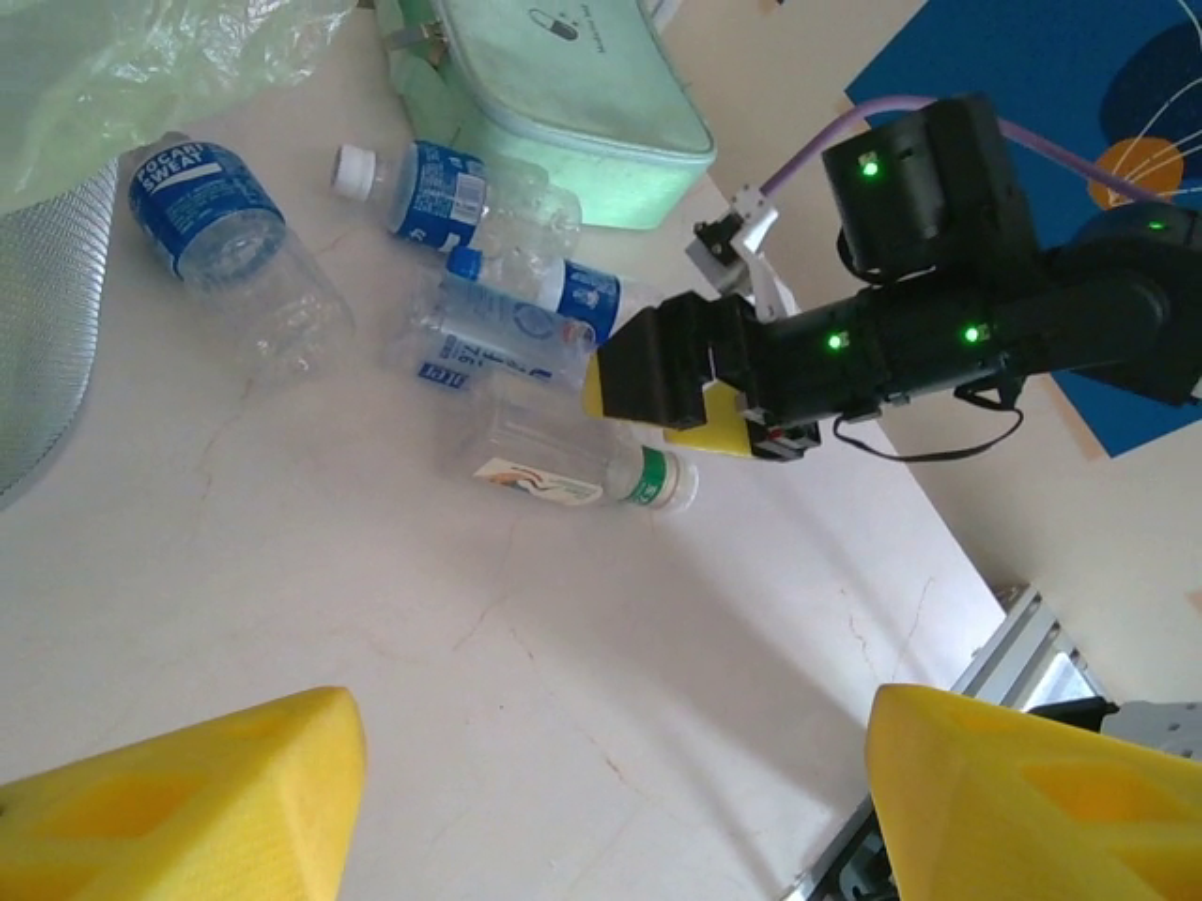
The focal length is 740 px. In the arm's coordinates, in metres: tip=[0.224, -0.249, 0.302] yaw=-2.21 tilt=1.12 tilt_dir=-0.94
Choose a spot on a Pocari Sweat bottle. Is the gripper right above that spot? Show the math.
Pocari Sweat bottle: at (228, 237)
Spot straight below the gripper: (249, 872)
Gap right in the picture ≈ -0.086 m
Gap up in the picture ≈ 0.274 m
Picture right, in the arm's axes = (cos(yaw), sin(yaw)) = (cos(-2.21), sin(-2.21)) = (-0.597, -0.803)
Picture up, in the arm's axes = (-sin(yaw), cos(yaw)) = (0.803, -0.597)
Move = gap right * picture right + gap up * picture up = -0.086 * (-0.597, -0.803) + 0.274 * (0.803, -0.597) = (0.271, -0.095) m
New position = tip + move = (0.224, -0.249) + (0.271, -0.095) = (0.495, -0.344) m
Distance to move = sqrt(0.271^2 + (-0.095)^2) = 0.287 m
Lined up (within 0.02 m)? 0.287 >= 0.02, so no
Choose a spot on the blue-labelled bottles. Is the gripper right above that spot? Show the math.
Blue-labelled bottles: at (513, 308)
Spot straight below the gripper: (249, 872)
Gap right in the picture ≈ 0.069 m
Gap up in the picture ≈ 0.294 m
Picture right, in the arm's axes = (cos(yaw), sin(yaw)) = (cos(-2.21), sin(-2.21)) = (-0.597, -0.803)
Picture up, in the arm's axes = (-sin(yaw), cos(yaw)) = (0.803, -0.597)
Move = gap right * picture right + gap up * picture up = 0.069 * (-0.597, -0.803) + 0.294 * (0.803, -0.597) = (0.195, -0.231) m
New position = tip + move = (0.224, -0.249) + (0.195, -0.231) = (0.419, -0.480) m
Distance to move = sqrt(0.195^2 + (-0.231)^2) = 0.302 m
Lined up (within 0.02 m)? 0.302 >= 0.02, so no
